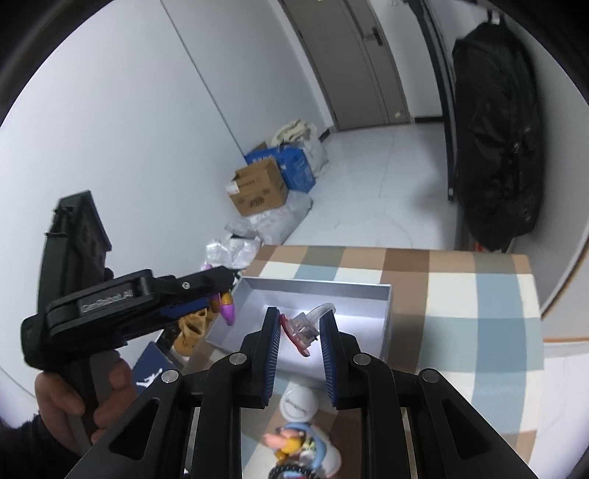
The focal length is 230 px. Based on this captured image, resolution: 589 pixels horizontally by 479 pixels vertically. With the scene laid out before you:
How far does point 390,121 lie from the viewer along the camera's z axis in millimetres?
1905

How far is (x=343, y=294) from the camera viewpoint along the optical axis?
0.228 m

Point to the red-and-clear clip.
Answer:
(302, 328)

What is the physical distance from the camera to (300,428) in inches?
6.72

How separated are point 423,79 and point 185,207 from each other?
2.240 meters

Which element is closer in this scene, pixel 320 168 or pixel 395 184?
pixel 395 184

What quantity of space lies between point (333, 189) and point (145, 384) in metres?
1.398

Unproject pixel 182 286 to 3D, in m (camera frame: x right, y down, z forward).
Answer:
(-0.074, 0.019, 0.127)

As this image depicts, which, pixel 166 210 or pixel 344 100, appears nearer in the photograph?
pixel 166 210

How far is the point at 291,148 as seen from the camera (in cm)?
130.6

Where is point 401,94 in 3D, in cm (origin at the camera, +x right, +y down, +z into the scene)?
(96.7, -156.1, 162.7)

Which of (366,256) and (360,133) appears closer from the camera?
(366,256)

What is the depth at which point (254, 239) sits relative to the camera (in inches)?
45.47

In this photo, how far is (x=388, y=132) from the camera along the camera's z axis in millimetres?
1778

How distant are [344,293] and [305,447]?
15.9 cm

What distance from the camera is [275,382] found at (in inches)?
8.87

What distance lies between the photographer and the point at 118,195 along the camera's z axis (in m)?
0.688

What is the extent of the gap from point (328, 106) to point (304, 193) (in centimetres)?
148.9
